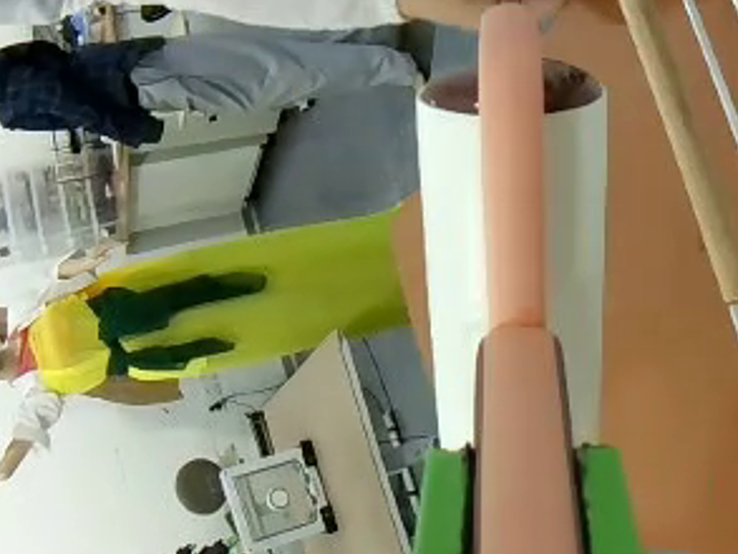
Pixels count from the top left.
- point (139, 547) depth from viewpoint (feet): 17.8
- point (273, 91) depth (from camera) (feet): 10.2
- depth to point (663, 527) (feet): 2.2
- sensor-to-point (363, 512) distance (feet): 7.1
